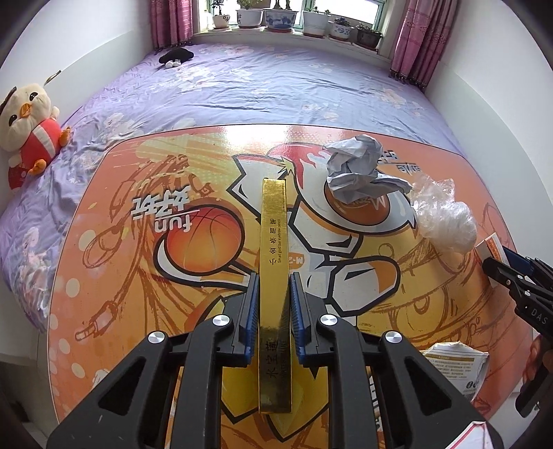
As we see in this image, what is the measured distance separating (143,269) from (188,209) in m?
0.058

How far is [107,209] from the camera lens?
0.494ft

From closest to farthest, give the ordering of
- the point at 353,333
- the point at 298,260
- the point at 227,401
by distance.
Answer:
the point at 353,333, the point at 227,401, the point at 298,260

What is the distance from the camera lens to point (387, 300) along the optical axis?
0.127 m

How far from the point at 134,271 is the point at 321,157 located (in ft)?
0.627

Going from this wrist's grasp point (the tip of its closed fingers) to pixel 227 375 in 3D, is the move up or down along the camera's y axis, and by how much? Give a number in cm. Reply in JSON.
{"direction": "down", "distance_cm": 5.0}

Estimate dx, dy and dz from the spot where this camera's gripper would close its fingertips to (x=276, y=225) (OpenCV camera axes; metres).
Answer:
(0.001, -0.036, 0.005)

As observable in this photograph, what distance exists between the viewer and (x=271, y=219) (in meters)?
0.138

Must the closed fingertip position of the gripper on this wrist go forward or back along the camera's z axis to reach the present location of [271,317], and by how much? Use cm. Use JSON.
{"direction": "back", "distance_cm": 2.7}

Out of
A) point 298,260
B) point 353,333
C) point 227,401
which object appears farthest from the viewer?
point 298,260

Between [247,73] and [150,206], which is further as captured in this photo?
[247,73]

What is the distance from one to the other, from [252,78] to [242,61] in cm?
30.7

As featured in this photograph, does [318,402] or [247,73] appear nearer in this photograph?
[318,402]

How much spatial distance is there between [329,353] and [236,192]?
13.7cm

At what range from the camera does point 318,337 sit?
7.2cm

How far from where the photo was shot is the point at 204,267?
13.3 cm

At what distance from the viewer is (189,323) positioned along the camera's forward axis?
11.3 centimetres

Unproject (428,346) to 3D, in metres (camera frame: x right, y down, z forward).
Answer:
(0.113, 0.088, 0.108)

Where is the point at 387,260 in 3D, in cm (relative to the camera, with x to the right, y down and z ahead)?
(8.4, 2.5, 14.4)

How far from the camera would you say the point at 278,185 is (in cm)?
15.4

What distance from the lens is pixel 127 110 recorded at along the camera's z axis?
652mm

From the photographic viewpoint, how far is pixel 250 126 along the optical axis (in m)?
0.221

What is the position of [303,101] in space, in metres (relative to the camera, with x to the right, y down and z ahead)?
(0.112, -0.504, 0.738)

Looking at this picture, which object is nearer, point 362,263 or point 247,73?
point 362,263

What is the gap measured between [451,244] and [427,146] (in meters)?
0.201

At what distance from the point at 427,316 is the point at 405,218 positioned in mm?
89

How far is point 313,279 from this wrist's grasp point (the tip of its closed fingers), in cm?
2.5
